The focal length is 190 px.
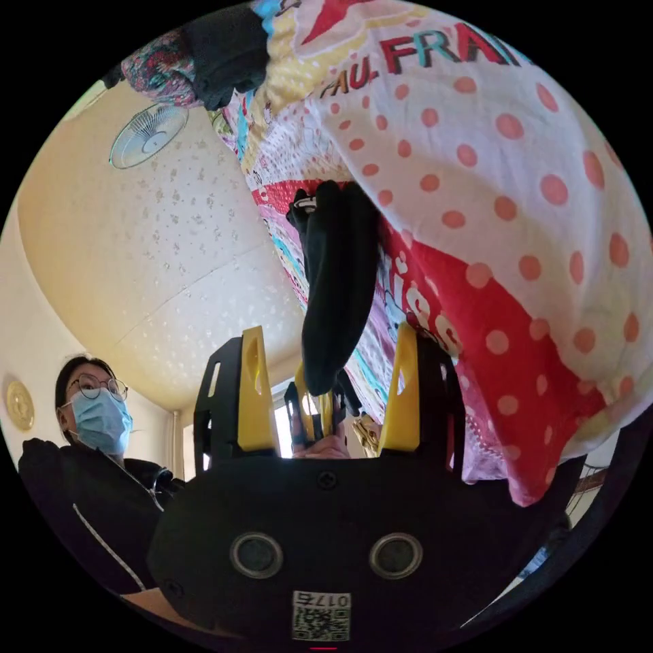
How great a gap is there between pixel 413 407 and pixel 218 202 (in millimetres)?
1503

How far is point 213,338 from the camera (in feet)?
5.480

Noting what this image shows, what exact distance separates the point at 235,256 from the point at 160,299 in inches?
29.79

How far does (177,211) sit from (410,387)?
1.573m

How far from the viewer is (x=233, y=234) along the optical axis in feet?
3.851

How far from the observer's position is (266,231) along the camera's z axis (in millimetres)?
1254

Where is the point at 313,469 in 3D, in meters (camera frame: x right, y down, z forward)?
(-0.003, 0.039, 0.046)

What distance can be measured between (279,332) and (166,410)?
2.116 meters

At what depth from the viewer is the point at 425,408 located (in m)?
0.068

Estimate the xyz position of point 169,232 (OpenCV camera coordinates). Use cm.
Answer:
(-110.4, -70.8, 94.5)

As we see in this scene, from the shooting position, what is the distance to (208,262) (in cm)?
122.2

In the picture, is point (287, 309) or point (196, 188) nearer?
point (196, 188)

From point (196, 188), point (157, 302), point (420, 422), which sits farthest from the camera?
point (157, 302)

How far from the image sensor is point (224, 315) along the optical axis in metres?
1.569

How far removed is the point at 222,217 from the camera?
106.1 cm

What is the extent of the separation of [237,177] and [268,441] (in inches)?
58.65

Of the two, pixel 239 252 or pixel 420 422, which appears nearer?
pixel 420 422

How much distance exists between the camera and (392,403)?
0.234ft

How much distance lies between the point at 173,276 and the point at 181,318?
407 mm

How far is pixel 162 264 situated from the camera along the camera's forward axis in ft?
3.457

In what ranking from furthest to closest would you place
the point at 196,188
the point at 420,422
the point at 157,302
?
1. the point at 157,302
2. the point at 196,188
3. the point at 420,422

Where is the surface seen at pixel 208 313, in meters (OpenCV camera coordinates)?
(-1.041, -0.169, 1.490)

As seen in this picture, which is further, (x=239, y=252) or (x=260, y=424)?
(x=239, y=252)
